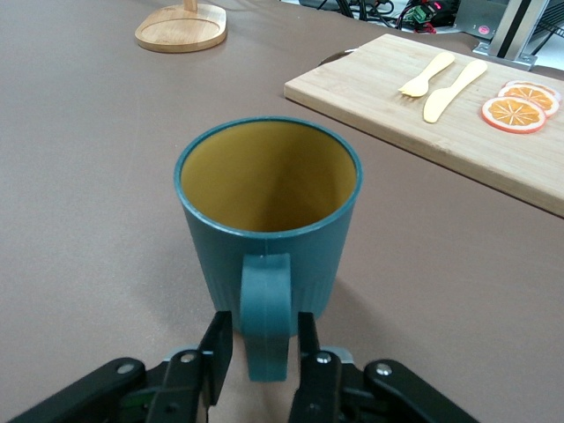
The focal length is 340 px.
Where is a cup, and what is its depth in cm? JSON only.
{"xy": [267, 185], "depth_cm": 20.9}
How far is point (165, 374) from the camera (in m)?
0.109
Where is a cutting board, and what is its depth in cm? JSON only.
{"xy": [353, 88], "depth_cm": 38.4}
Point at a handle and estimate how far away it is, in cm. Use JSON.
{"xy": [265, 279], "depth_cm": 12.3}
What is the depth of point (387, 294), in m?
0.216
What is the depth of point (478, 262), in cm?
23.5
